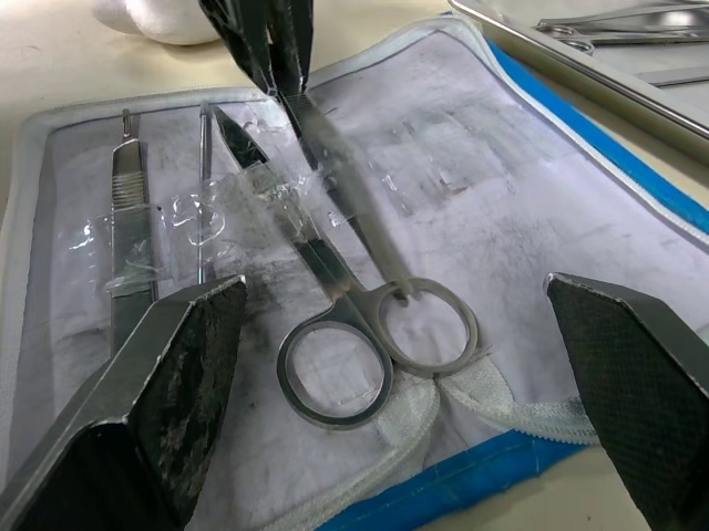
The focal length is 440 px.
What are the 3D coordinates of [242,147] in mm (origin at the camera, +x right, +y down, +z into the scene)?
(-37, -37, 142)

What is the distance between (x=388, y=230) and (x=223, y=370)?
5.9 centimetres

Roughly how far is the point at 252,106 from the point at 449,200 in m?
0.085

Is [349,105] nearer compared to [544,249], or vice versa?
[544,249]

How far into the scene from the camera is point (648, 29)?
0.210 metres

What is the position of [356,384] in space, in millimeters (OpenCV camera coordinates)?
(0, 26, 93)

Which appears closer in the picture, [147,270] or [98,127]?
[147,270]

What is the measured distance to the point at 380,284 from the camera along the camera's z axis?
11.0cm

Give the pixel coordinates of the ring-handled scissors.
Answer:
[377,326]

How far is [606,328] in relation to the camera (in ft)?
0.250

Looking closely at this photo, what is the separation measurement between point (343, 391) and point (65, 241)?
3.33 inches

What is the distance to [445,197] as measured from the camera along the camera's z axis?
0.126 metres

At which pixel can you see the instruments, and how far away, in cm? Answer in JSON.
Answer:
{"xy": [322, 249], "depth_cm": 11.5}

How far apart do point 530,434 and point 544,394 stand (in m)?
0.010

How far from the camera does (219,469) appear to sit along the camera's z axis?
82 millimetres

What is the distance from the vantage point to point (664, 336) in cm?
6.4

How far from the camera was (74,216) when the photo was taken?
0.122 m

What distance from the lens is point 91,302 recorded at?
101 millimetres

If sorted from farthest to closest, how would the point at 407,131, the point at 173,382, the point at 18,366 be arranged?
the point at 407,131, the point at 18,366, the point at 173,382
